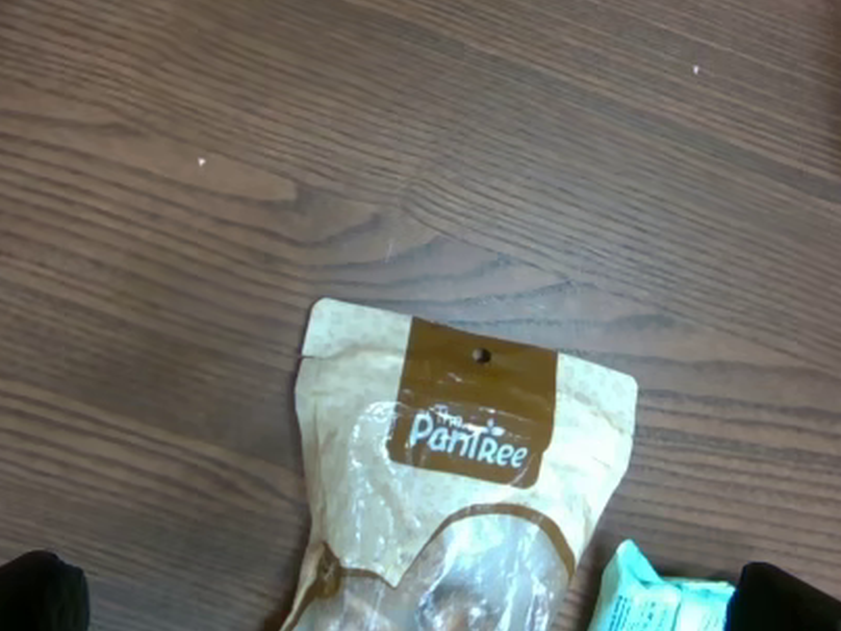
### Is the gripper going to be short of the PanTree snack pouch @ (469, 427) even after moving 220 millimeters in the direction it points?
No

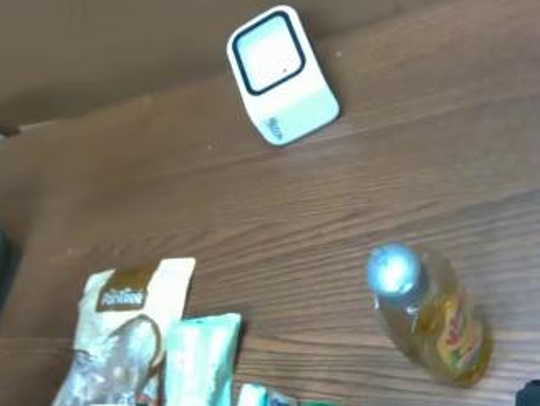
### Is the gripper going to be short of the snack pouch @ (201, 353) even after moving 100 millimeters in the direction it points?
Yes

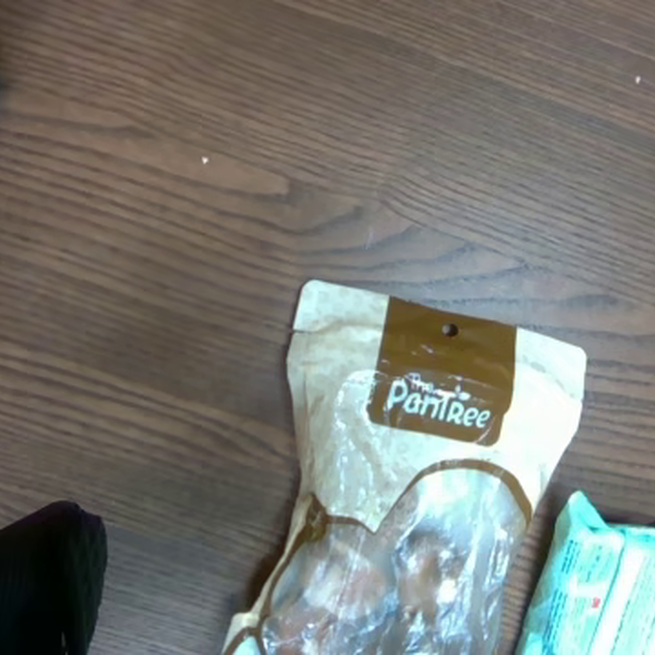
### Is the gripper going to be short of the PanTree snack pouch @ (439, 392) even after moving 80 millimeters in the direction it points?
Yes

